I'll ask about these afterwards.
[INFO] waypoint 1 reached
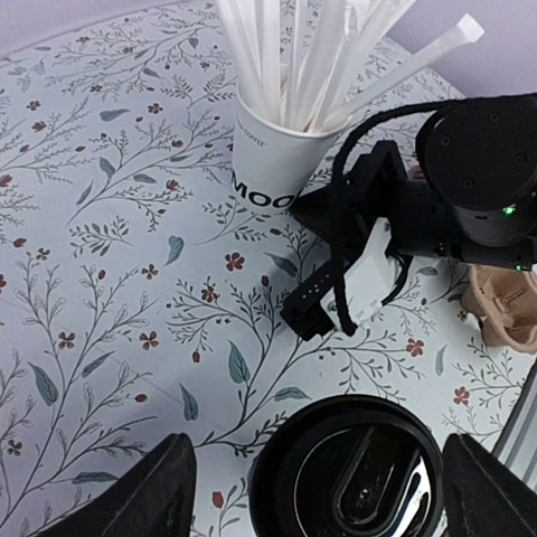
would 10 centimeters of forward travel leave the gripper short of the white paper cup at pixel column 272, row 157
yes
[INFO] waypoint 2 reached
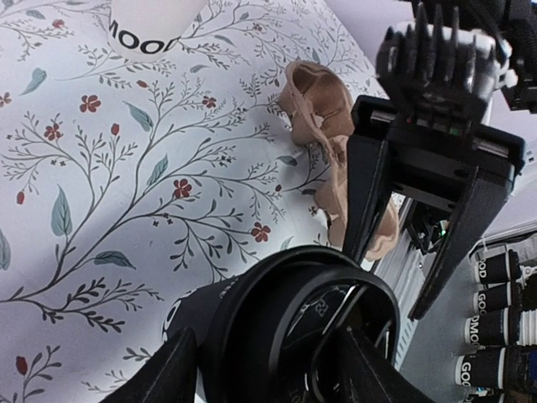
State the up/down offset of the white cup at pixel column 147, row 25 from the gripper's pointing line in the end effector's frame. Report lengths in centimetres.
Just 13 centimeters up.
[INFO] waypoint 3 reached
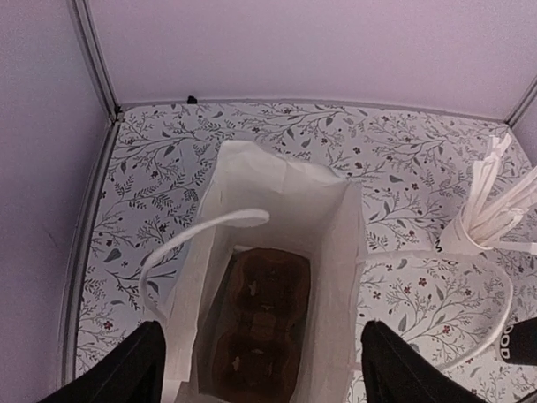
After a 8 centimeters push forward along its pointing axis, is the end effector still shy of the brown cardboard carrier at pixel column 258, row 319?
yes
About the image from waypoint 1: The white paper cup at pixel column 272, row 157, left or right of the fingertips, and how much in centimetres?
3 centimeters to the left or so.
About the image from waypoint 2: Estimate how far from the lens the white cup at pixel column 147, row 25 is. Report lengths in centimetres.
The white cup at pixel column 147, row 25 sits about 17 centimeters away.
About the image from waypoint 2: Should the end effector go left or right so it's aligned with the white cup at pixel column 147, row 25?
My answer: left.
